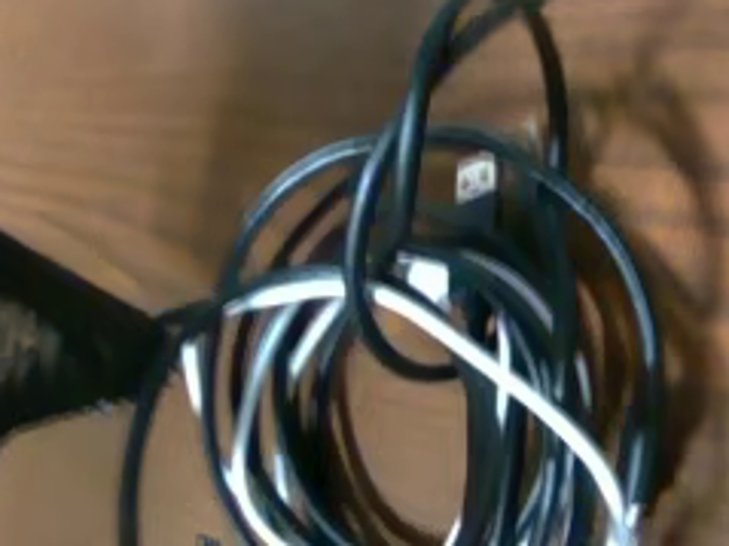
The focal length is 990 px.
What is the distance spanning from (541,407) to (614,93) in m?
0.084

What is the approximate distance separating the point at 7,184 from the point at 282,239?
0.228 m

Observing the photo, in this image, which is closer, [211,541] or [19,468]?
[211,541]

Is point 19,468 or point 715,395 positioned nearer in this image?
point 715,395

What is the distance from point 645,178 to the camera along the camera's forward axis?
0.727 feet

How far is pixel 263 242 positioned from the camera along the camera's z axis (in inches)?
12.34

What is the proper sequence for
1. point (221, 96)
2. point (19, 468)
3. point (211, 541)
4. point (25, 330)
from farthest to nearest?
point (19, 468)
point (221, 96)
point (211, 541)
point (25, 330)

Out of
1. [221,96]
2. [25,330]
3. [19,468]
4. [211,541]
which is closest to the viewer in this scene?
[25,330]

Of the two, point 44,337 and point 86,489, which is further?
point 86,489

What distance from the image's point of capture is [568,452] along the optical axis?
192mm

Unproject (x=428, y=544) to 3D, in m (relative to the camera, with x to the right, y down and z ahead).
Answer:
(0.016, 0.067, 0.241)

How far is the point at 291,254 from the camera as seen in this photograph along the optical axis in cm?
30.4

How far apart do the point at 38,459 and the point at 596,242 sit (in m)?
0.264

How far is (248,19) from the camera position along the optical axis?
1.166 ft

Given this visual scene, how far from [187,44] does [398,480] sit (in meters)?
0.207

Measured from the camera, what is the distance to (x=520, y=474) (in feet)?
0.655

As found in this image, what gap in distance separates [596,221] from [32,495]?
0.278 m

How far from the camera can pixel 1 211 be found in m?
0.475

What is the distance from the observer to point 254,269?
12.45 inches

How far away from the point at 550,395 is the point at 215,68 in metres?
0.217

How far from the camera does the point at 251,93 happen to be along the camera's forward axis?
34.3cm

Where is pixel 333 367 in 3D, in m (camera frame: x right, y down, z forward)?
(-0.008, 0.027, 0.278)

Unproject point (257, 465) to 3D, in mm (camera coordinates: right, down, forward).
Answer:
(-27, 49, 250)
